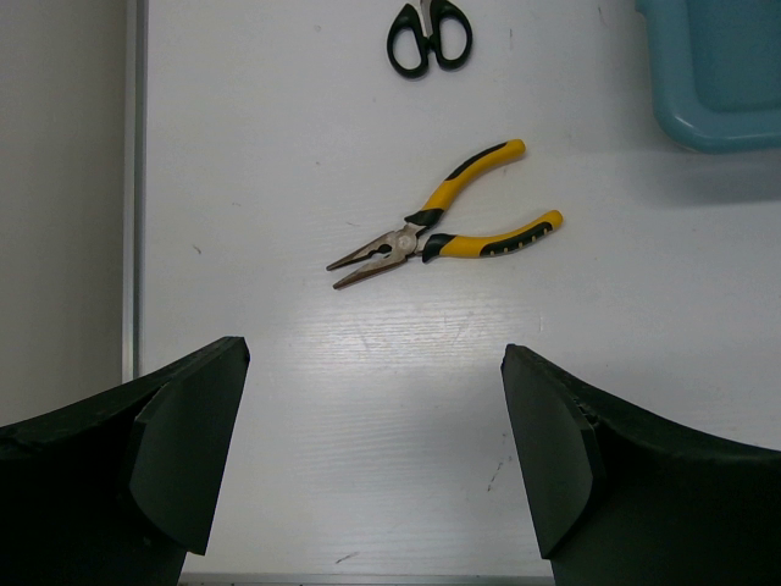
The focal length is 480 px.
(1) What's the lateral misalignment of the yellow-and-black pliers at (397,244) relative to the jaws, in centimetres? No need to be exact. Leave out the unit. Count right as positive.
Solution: 1
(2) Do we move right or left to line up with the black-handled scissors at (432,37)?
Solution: right
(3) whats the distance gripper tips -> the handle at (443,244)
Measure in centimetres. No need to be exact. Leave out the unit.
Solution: 19
